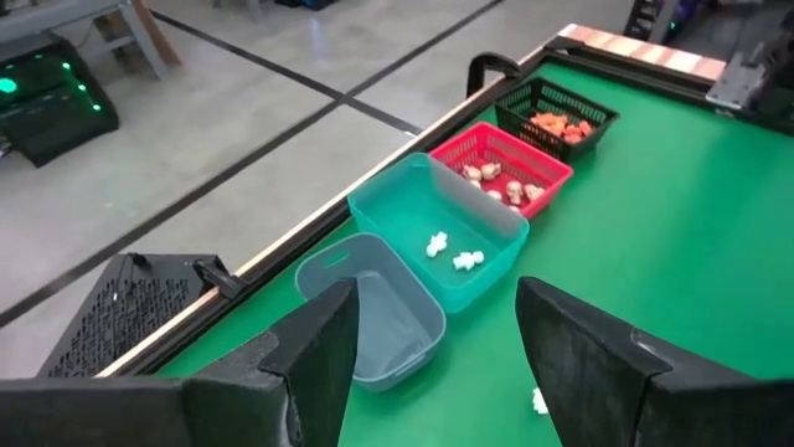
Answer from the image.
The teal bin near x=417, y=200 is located 44.6 centimeters from the end effector's fingertips.
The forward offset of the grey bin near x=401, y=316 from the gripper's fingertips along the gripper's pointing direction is 28.2 centimeters.
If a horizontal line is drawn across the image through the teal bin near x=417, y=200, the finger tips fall below it.
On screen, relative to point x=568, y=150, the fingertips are lower.
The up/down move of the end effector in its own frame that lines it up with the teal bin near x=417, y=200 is 9.8 centimeters down.
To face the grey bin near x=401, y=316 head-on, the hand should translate 1.1 centimeters left and 18.4 centimeters down.
